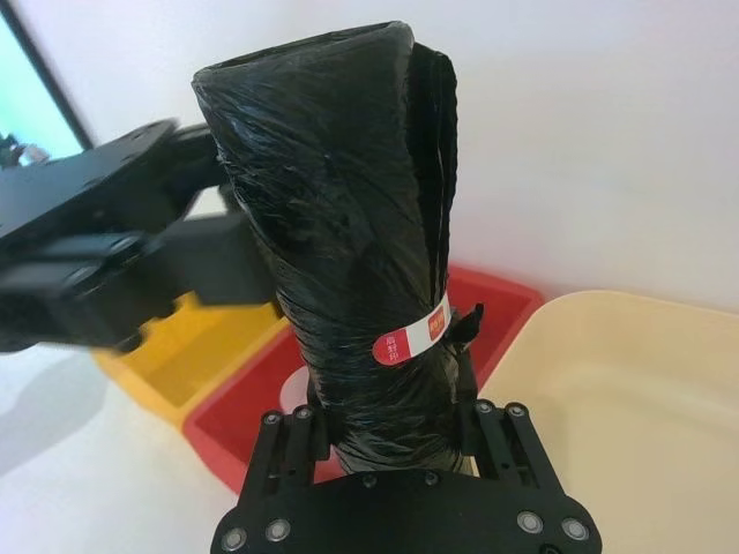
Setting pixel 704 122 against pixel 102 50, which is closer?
pixel 704 122

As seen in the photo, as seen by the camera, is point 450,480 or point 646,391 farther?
point 646,391

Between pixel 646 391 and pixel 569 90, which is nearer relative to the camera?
pixel 569 90

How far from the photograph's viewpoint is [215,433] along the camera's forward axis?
344 millimetres

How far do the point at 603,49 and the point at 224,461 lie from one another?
347mm

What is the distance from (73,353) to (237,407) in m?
0.325

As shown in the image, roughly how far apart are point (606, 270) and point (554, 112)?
0.126m

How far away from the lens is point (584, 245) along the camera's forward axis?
0.343 meters

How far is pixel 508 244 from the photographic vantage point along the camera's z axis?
385mm

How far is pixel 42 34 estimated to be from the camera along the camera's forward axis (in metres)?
0.690

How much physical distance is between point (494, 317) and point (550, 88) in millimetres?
186

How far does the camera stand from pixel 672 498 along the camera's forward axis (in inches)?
11.27

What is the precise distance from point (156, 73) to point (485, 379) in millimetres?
538

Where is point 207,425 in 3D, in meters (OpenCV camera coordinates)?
(-0.121, 0.111, 0.338)

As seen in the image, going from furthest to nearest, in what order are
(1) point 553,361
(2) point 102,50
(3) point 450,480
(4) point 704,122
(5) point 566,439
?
1. (2) point 102,50
2. (1) point 553,361
3. (5) point 566,439
4. (4) point 704,122
5. (3) point 450,480

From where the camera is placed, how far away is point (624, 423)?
331 millimetres

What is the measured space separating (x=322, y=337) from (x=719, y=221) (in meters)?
0.277

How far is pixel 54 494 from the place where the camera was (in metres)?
0.394

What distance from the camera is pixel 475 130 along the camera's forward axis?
0.344m

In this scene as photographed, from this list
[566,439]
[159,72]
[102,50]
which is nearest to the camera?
[566,439]

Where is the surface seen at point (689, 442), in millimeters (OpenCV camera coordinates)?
(220, 115, 311)

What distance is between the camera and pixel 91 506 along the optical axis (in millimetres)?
376

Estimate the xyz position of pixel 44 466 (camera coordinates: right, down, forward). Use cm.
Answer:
(-30.4, 17.8, 42.1)
